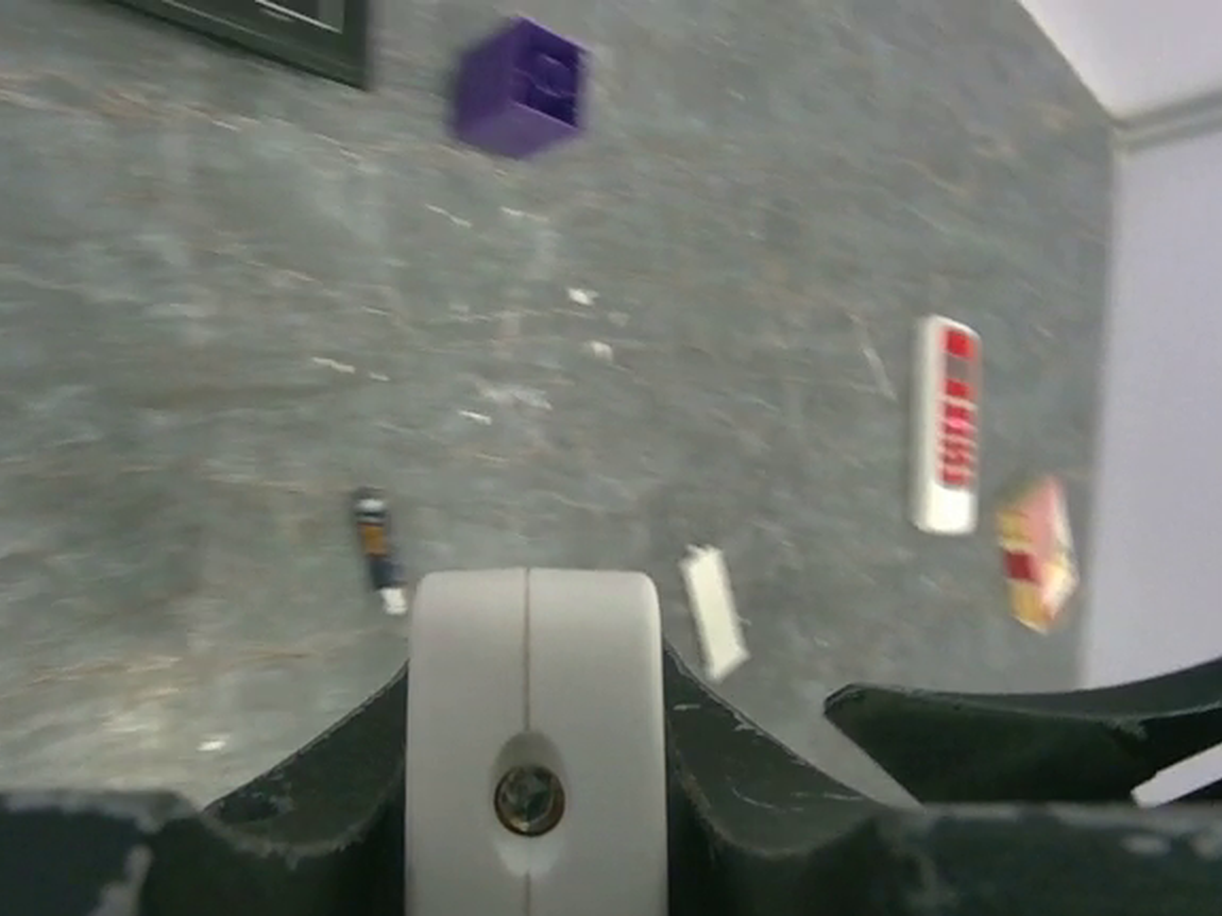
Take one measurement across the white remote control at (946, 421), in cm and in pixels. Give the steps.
Real size ≈ 13.4 cm
Edge pixels: (944, 532), (949, 319)
Size in pixels = √((949 − 944)² + (532 − 319)²) = 213 px
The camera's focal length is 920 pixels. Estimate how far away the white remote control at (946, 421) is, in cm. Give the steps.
Depth = focal length × real size ÷ size in pixels = 920 × 13.4 ÷ 213 = 57.9 cm
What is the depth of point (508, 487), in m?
0.367
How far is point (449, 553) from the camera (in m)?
0.348
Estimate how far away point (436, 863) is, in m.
0.066
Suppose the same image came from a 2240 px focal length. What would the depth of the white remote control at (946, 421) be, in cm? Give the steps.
Depth = focal length × real size ÷ size in pixels = 2240 × 13.4 ÷ 213 = 140.9 cm
